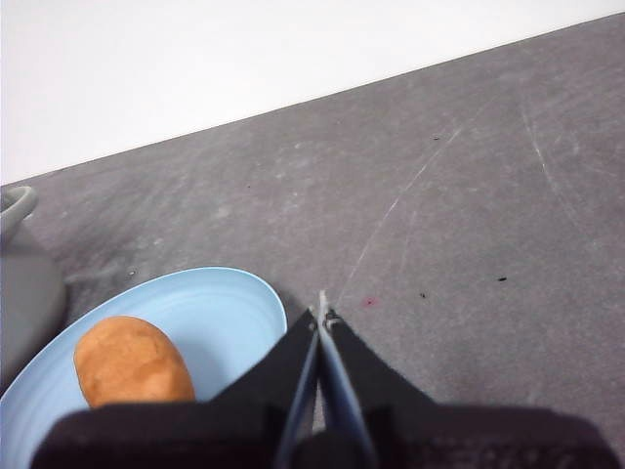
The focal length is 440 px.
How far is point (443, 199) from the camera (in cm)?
38.7
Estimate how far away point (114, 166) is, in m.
0.751
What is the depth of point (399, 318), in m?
0.290
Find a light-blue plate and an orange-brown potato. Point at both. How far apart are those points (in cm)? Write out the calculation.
Light-blue plate: at (222, 315), depth ≈ 33.7 cm
Orange-brown potato: at (127, 362), depth ≈ 24.3 cm
Gap across the image ≈ 3.2 cm
Depth gap = 33.7 − 24.3 = 9.4 cm
Straight-line distance = √(gap across the image² + depth gap²) = √(3.2² + 9.4²) = 9.9 cm
